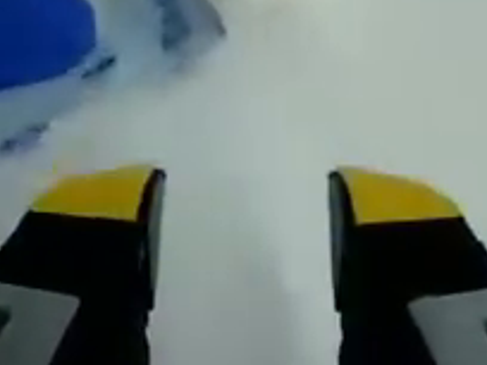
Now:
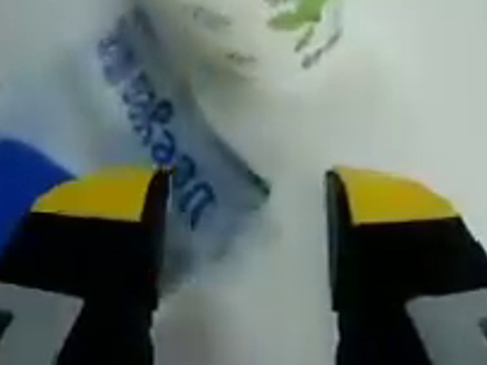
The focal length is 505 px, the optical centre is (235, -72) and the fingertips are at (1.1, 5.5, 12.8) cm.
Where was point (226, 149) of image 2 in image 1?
[206, 4]
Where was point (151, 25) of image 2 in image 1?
out of view
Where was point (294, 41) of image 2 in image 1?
out of view
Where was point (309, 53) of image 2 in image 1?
out of view
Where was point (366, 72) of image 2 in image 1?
[305, 2]
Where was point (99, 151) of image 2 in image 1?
out of view
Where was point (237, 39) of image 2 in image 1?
out of view
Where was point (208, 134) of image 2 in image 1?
out of view
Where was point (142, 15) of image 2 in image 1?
out of view
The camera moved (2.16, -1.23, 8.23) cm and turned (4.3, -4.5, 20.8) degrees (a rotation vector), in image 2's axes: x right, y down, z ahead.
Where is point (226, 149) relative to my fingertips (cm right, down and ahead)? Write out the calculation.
Same point in image 1: (206, 4)
Lens distortion: too large to triangulate
Estimated depth ~ 13.0 cm
Right of the camera ~ -0.3 cm
Down from the camera ~ 6.1 cm
Offset = (right, down, depth) - fingertips = (-0.3, 6.1, 13.0) - (1.1, 5.5, 12.8) = (-1.4, 0.6, 0.2) cm
If I closed now, would that point be between the fingertips? yes
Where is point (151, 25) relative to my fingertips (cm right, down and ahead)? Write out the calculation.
Same point in image 1: out of view, so can't triangulate
Estimated depth ~ 18.0 cm
Right of the camera = (x - centre x) * depth / focal length = (151 - 235) * 18.0 / 505 = -3.0 cm
Down from the camera = (y - centre y) * depth / focal length = (25 - (-72)) * 18.0 / 505 = 3.5 cm
Offset = (right, down, depth) - fingertips = (-3.0, 3.5, 18.0) - (1.1, 5.5, 12.8) = (-4.1, -2.0, 5.2) cm
If I closed now, would that point be between the fingertips? no
